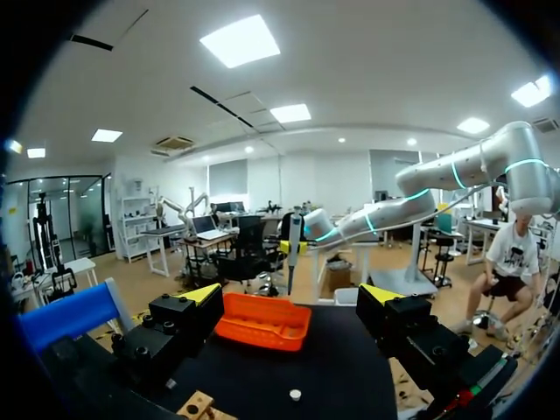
Quick one: depth of pixel (297, 154)? Use a full sentence.
Answer: Seen from the camera, pixel (297, 154) lies at a depth of 16.8 ft.
How much distance separates the camera from pixel (300, 168)? Use a full sentence.
Answer: Judging by eye, pixel (300, 168) is 16.9 ft from the camera.
From pixel (297, 154), how far is pixel (274, 193)? Use a full sentence.
Answer: The distance from pixel (297, 154) to pixel (274, 193) is 4.4 ft.
Depth of pixel (304, 332) from the viewer? Use a full sentence.
Answer: In this image, the depth of pixel (304, 332) is roughly 1.4 ft.
Camera distance of pixel (276, 59)? Use a full sentence.
Answer: Judging by eye, pixel (276, 59) is 4.5 ft from the camera.
Can you tell if pixel (295, 192) is closer to the camera than pixel (210, 218)?
Answer: No
